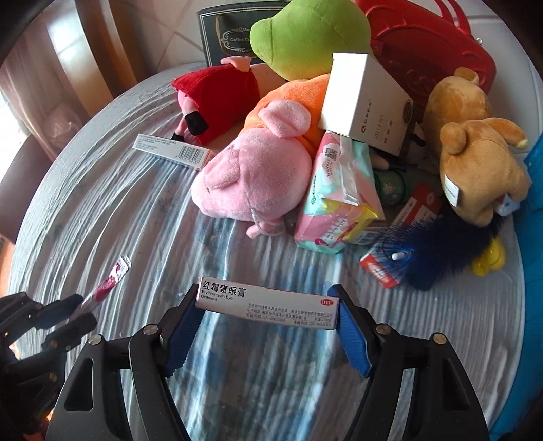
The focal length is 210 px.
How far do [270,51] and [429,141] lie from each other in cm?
20.2

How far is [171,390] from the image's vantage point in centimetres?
13.8

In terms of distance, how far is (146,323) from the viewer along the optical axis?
0.166 m

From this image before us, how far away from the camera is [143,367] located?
52mm

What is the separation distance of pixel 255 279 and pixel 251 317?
0.293 feet

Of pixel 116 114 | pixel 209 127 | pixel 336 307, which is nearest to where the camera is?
pixel 336 307

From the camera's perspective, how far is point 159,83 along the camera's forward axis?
40.0cm

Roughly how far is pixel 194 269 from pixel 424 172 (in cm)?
29.7

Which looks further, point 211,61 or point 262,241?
point 211,61

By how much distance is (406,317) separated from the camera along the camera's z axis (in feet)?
0.521

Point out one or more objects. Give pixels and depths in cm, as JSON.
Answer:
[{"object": "eye-ointment box", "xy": [266, 302], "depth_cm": 9.6}]

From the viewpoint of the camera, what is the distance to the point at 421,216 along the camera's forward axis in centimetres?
18.0

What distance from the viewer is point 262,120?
0.525 ft

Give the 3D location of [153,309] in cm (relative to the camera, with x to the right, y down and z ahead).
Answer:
(-11.1, 7.5, 17.2)

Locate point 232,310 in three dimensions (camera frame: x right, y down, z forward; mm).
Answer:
(-17, 38, 95)

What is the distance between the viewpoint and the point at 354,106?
0.414 feet

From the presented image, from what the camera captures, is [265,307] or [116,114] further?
[116,114]

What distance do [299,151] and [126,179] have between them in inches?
9.83
